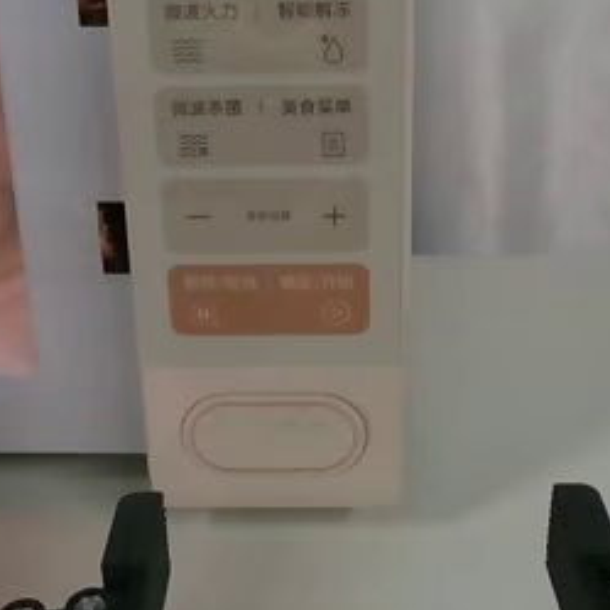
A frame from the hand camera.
- how long is the button at (241, 434) actually, not in the image
Say it as you would aloud.
- Six centimetres
